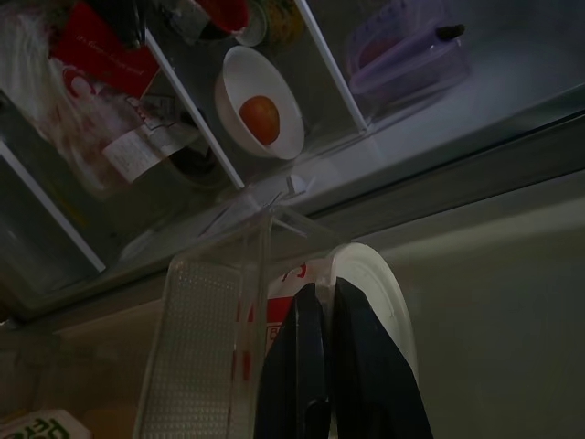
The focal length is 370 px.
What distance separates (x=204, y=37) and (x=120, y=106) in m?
0.124

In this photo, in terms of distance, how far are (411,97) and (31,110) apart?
387 millimetres

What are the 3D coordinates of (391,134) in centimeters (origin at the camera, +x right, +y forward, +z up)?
(8.1, 30.0, 6.5)

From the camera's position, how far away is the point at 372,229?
24.6 centimetres

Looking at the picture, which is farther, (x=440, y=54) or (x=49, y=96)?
(x=49, y=96)

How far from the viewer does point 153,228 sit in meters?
0.519

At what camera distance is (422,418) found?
0.065 metres

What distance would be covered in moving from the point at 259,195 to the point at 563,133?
250 mm

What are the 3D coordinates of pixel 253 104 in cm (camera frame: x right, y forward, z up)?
(-4.1, 40.0, 11.9)

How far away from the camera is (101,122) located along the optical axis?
40.2 cm

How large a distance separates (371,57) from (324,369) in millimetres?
298

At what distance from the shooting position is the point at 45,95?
15.33 inches

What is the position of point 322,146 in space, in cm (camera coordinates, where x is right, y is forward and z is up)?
(3.3, 39.4, 7.3)

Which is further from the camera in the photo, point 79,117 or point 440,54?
point 79,117

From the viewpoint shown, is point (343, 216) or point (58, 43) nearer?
point (343, 216)

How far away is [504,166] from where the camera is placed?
0.212m

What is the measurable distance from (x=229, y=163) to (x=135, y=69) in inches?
5.55

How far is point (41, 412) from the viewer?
0.253 metres

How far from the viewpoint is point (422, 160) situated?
0.798 feet

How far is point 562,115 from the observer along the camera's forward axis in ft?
0.665

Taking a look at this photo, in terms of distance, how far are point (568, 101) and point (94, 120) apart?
41.6 cm
